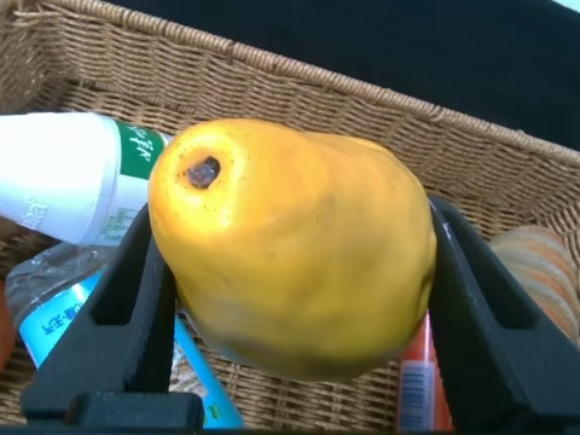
[request] The yellow pear at (295,242) is how far from the camera? Tell me briefly.
[reply] Around 7.2 centimeters.
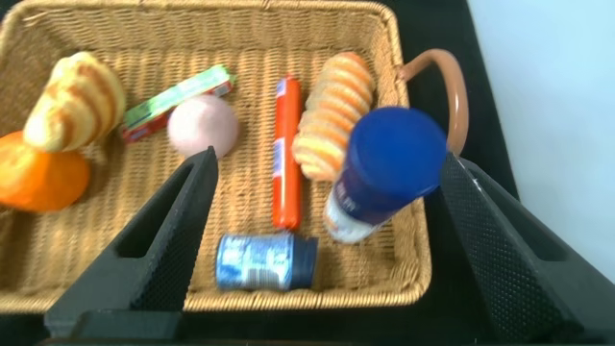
[request] The dark-blue cap at (385,173) is how far from the camera? Tell me briefly.
[reply] Around 15.1 centimeters.
